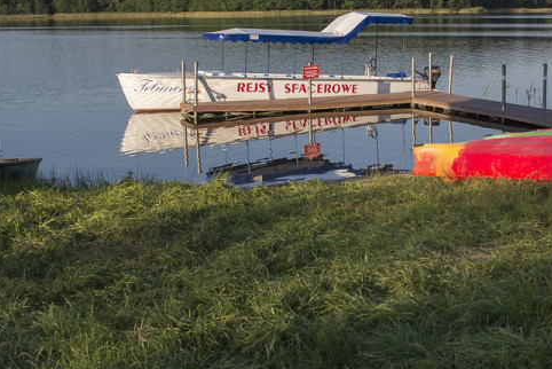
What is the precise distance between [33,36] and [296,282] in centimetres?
5852

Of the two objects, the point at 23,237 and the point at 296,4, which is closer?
the point at 23,237

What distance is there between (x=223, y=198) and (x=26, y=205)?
167 cm

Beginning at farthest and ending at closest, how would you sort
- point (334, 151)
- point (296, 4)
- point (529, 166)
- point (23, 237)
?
1. point (296, 4)
2. point (334, 151)
3. point (529, 166)
4. point (23, 237)

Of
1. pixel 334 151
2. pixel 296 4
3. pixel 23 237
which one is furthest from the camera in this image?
pixel 296 4

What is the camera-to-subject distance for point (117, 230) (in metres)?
6.00

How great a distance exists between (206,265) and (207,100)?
16.9m

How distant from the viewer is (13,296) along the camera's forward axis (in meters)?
4.55

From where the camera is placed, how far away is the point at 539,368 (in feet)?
9.76

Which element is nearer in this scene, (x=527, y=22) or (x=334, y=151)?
(x=334, y=151)

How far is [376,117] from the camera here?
20128 mm

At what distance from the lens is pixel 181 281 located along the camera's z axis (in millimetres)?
4605

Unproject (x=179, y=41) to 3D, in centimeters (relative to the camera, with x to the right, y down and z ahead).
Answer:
(-559, -849, 4617)

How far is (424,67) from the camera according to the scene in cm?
2466

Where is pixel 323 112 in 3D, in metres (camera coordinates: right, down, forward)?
(1.31, -1.92, 20.42)

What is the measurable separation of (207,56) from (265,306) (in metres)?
33.7

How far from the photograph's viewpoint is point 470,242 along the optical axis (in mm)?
5197

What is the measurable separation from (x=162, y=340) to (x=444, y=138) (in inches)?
542

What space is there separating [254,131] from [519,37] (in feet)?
115

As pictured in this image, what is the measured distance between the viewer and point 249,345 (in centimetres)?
352

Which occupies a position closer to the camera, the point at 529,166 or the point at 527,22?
the point at 529,166

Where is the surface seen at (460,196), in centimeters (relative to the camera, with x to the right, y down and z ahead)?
(167, 11, 678)

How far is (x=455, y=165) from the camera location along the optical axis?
27.3 feet
